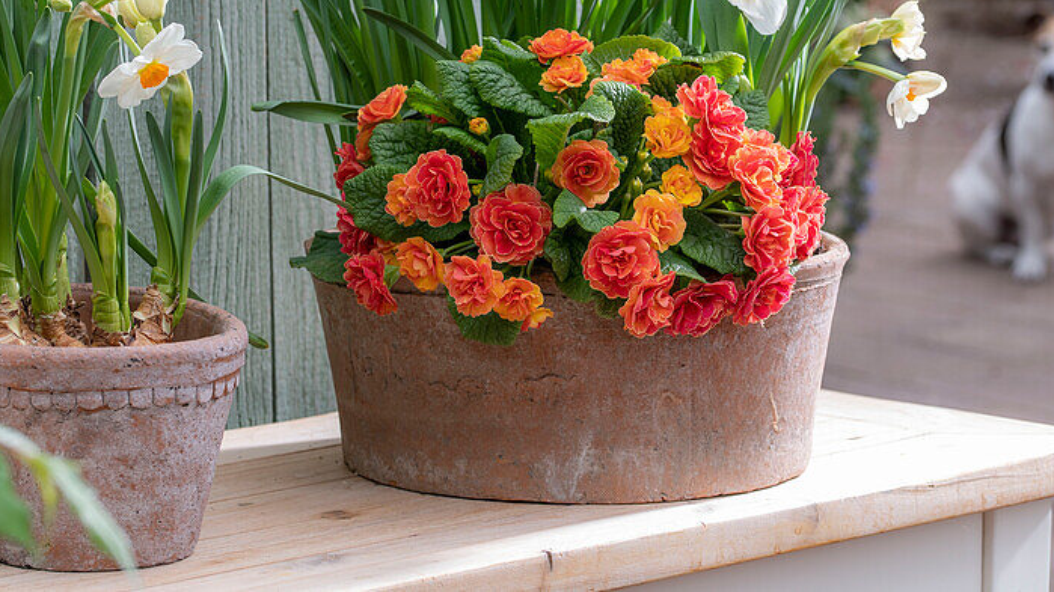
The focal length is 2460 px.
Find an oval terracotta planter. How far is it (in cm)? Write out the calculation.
Pixel: (581, 399)
Endpoints: (341, 405), (815, 395)
Size in the image = √((815 - 341)² + (405 - 395)²) = 474 px
True size ≈ 24.4 cm
Distance from the camera = focal length × true size / size in the image = 2460 × 24.4 / 474 = 126.6 cm
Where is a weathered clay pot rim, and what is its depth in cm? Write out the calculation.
Pixel: (802, 273)
Endpoints: (318, 279), (849, 252)
Size in the image = √((849 - 318)² + (279 - 252)²) = 532 px
True size ≈ 28.0 cm
Distance from the camera = focal length × true size / size in the image = 2460 × 28.0 / 532 = 129.5 cm
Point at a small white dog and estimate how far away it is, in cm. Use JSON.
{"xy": [1047, 157], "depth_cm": 388.6}
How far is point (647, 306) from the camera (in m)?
1.220
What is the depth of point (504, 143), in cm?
123.4
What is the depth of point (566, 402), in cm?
125.7
